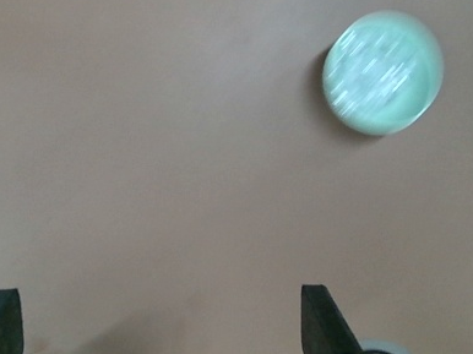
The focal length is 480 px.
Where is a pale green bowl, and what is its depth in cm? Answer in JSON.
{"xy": [382, 71], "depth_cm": 58.3}
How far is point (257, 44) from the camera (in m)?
0.601
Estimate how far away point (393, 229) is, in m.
0.599
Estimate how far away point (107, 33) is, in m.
0.593
